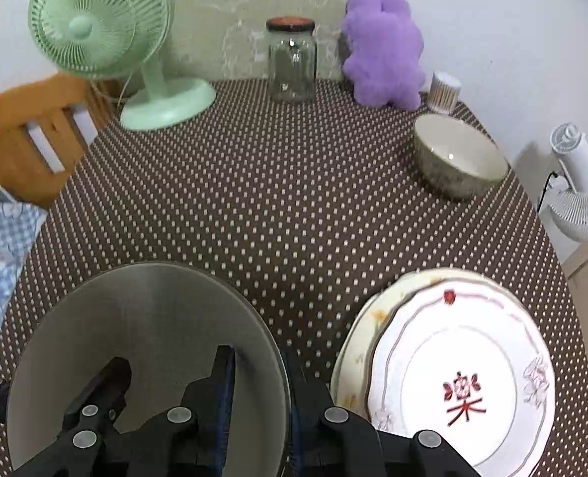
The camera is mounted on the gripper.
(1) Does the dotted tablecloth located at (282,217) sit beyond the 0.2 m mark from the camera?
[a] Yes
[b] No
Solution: [a]
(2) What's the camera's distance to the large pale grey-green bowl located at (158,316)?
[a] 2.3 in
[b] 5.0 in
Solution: [b]
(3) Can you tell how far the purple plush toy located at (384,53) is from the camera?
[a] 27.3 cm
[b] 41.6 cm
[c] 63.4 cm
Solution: [b]
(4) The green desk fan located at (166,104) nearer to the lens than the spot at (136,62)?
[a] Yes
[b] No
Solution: [b]
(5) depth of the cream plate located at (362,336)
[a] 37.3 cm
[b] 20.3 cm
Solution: [b]
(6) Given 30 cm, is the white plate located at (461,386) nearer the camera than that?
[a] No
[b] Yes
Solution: [b]
